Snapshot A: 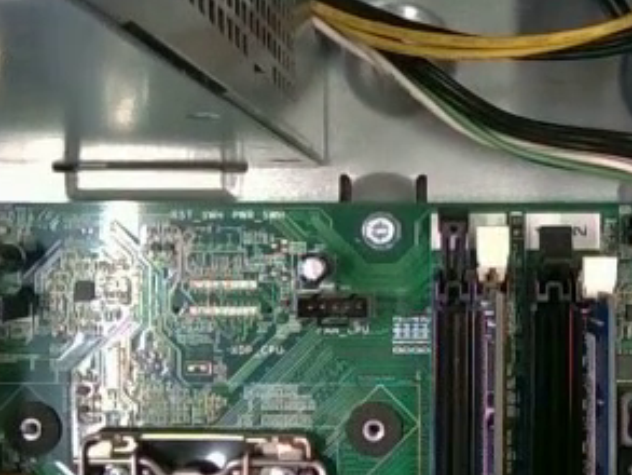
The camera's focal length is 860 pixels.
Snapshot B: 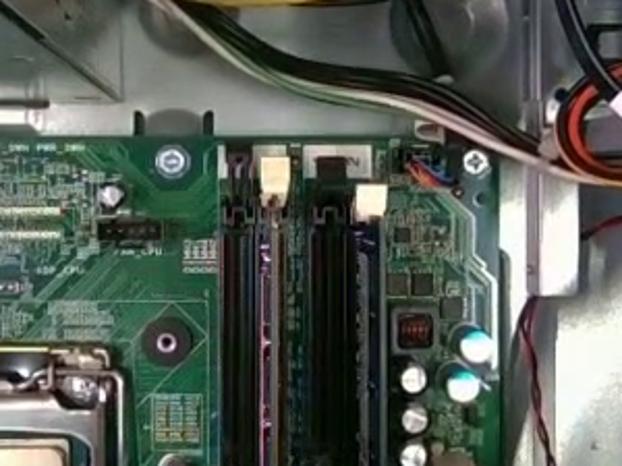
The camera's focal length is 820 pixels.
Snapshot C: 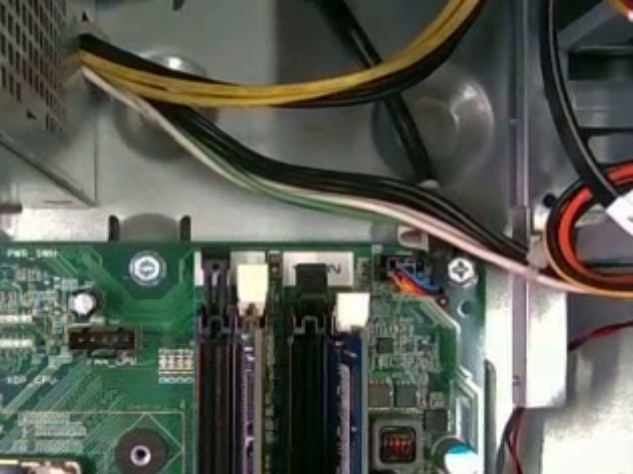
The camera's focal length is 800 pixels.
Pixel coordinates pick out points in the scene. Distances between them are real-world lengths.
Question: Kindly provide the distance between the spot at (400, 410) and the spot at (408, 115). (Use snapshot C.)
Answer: Estimated: 71 mm.

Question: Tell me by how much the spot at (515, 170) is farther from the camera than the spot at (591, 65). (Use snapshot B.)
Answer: Close to 64 mm.

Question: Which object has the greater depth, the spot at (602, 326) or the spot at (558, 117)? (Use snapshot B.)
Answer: The spot at (602, 326), I'd say.

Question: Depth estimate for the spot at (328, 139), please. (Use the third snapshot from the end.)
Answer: The depth is 199 mm.

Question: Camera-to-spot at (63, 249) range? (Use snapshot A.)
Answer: Maybe 198 mm.

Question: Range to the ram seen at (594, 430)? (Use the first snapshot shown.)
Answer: It's about 165 mm away.

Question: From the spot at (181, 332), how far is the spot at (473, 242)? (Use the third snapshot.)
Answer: My estimate is 69 mm.

